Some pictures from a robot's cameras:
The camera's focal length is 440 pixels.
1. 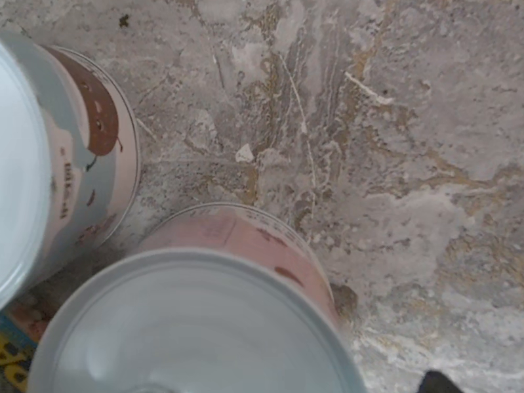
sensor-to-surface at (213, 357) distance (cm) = 9.8
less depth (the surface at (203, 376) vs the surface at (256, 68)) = surface at (203, 376)
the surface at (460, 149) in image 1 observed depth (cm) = 14.7
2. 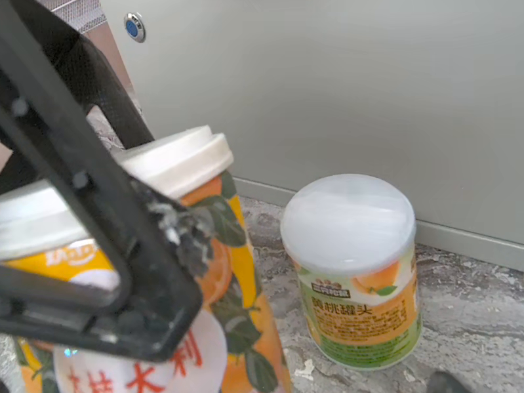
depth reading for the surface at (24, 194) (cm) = 8.5
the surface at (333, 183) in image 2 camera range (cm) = 29.0
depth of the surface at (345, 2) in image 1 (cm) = 14.3
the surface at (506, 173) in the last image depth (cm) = 28.3
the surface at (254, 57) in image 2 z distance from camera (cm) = 33.7
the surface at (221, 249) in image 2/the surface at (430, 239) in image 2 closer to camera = surface at (221, 249) in image 2
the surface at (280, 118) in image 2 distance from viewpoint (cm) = 36.1
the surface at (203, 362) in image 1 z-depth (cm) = 9.9
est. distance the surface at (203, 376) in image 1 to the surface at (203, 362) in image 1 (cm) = 0.3
